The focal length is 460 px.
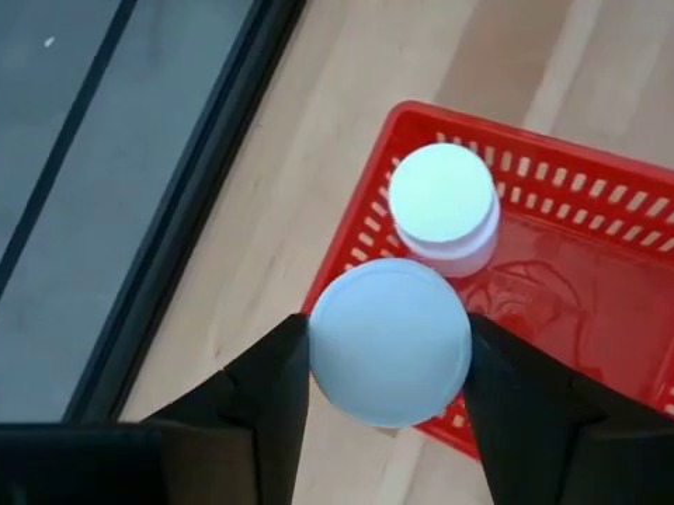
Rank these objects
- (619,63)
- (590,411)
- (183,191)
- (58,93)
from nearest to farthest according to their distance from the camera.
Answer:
(590,411) → (619,63) → (183,191) → (58,93)

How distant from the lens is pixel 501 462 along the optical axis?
0.263ft

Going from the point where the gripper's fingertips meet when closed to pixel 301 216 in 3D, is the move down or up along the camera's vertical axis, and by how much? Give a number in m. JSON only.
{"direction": "up", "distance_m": 0.039}

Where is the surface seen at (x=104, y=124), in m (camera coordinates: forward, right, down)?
(1.469, -0.746, -0.412)

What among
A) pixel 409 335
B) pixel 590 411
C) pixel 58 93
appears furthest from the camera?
pixel 58 93

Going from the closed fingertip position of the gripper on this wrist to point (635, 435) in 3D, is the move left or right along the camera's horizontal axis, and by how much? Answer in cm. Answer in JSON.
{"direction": "right", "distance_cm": 2.3}

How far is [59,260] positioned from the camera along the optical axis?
1420mm

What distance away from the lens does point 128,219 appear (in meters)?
1.357

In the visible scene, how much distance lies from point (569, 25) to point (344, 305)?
20.6 centimetres

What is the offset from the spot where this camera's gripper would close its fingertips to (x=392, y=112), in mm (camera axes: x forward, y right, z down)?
(63, 9, -73)

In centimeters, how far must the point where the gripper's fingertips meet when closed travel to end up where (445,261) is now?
5.7

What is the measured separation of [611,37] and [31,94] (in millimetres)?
1925

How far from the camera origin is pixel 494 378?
0.270 ft

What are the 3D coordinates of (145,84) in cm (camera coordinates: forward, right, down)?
(144.0, -60.3, -52.8)

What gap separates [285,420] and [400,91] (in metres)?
0.211

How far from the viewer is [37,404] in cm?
133.3

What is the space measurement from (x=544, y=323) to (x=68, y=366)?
1459 mm

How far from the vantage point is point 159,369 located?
0.816ft

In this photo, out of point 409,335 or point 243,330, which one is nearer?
point 409,335

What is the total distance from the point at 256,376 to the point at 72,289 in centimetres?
152.9

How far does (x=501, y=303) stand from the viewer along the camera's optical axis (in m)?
0.201

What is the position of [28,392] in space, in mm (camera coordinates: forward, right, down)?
(1356, -919, 417)

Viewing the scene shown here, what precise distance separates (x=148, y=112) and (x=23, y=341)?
803 millimetres

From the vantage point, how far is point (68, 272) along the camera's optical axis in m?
1.398

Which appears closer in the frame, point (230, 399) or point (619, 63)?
point (230, 399)

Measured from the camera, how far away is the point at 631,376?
7.09 inches

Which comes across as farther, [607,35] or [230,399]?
[607,35]
